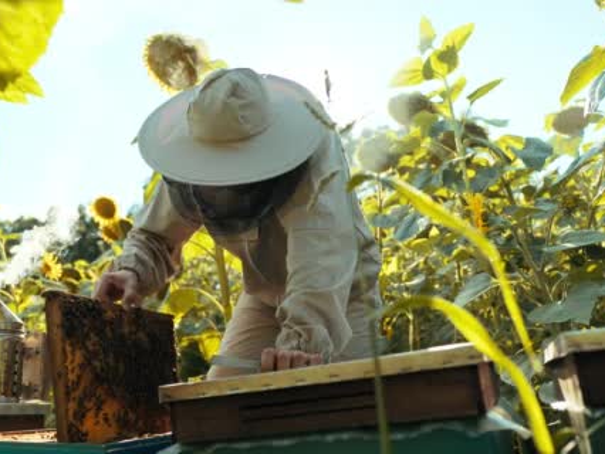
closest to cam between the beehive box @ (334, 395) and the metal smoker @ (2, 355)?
the beehive box
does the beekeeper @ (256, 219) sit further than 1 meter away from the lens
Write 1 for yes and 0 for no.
1
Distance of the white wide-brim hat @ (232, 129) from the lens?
2.77 meters
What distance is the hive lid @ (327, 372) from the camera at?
1.86 meters
